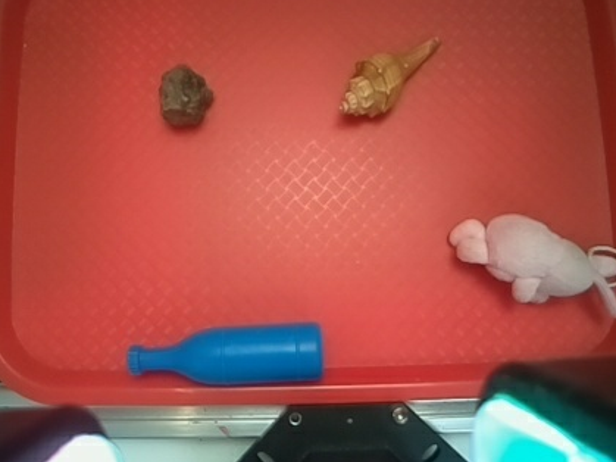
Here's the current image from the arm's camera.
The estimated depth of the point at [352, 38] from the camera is 32 cm.
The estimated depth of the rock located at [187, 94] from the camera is 29 cm.
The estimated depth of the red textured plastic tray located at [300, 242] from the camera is 29 cm.
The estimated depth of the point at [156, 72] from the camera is 31 cm.
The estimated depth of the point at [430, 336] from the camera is 28 cm.
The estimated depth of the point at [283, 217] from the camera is 30 cm.
